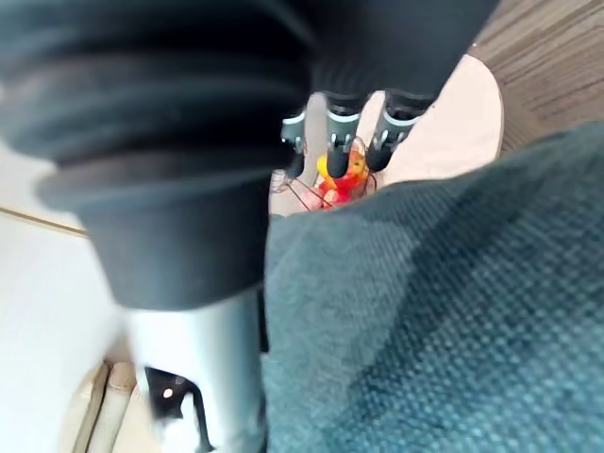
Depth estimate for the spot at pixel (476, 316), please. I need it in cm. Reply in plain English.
Roughly 7.8 centimeters from the viewpoint.
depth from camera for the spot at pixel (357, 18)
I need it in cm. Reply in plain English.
That's 6.4 centimeters.
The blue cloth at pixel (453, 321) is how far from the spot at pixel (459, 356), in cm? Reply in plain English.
Best guess: 1.0 centimeters.
